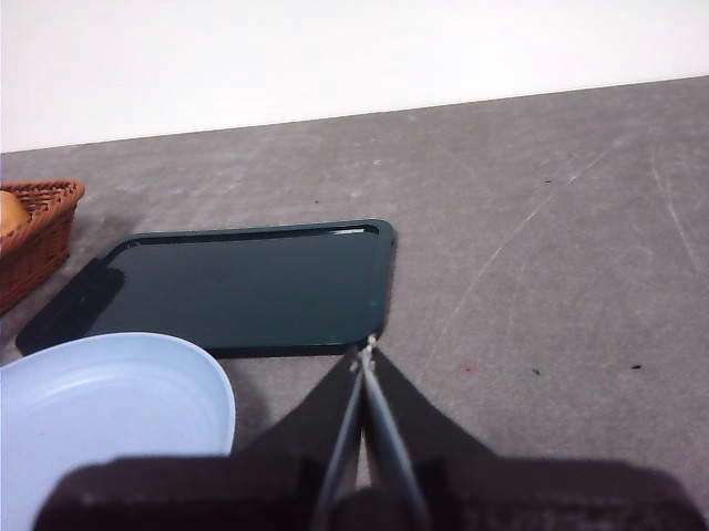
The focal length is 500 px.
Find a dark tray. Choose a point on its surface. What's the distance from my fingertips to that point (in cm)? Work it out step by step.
Where the fingertips would meet: pixel (362, 360), depth ~ 13.4 cm
Dark tray: pixel (238, 288), depth ~ 38.9 cm
Forward = object depth - fingertip depth = 38.9 - 13.4 = 25.5 cm
Right of the fingertips ~ -9.7 cm
Down from the fingertips ~ -0.7 cm
Straight-line distance = sqrt(forward**2 + right**2 + down**2) = sqrt(25.5**2 + (-9.7)**2 + (-0.7)**2) = 27.3 cm
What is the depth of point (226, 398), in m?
0.262
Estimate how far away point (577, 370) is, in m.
0.278
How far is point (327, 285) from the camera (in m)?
0.374
